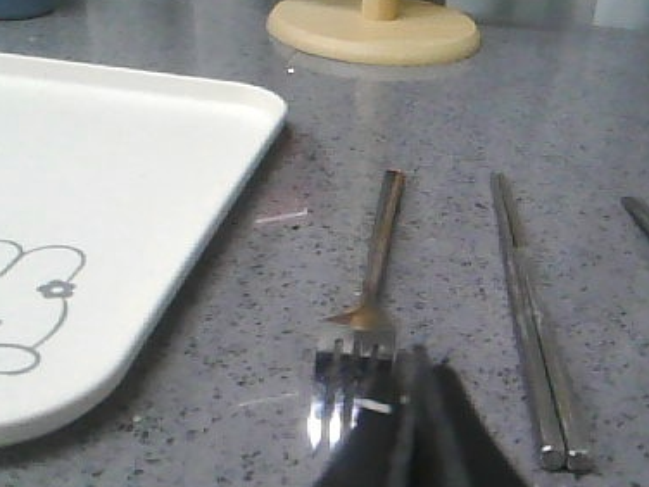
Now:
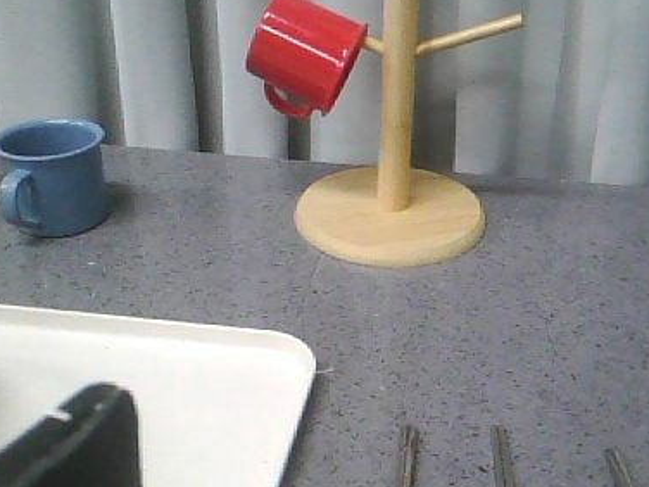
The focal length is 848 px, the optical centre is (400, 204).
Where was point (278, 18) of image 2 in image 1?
out of view
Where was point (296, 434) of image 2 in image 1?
[260, 168]
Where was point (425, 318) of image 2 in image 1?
[413, 100]
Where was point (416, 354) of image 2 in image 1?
[403, 123]
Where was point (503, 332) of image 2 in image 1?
[501, 114]
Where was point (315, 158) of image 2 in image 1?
out of view
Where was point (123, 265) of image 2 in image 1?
[68, 42]
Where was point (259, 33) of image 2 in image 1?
out of view
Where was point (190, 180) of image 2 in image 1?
out of view
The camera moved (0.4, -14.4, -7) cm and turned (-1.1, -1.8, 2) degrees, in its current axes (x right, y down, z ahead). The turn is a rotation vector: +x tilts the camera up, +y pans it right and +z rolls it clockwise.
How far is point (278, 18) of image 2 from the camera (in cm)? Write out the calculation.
Match in image 1: out of view, so can't triangulate
Estimated depth ≈ 59.8 cm
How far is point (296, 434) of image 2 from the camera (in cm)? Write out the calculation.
Match in image 1: (260, 168)
Lens distortion: small
Corrected for the turn = (260, 168) rotated by (1.1, 1.8, -2) degrees = (286, 156)
Parallax in y = 156 − 434 = -278 px
Pixels from centre = 156 − 204 = -48 px
Depth = (focal length × move down − pixels from centre × move ahead) / parallax = (848 × (-14.4) − (-48) × (-7)) / (-278) = (-12211.2 − 336) / (-278) = -12547.2 / (-278) = 45.1 cm
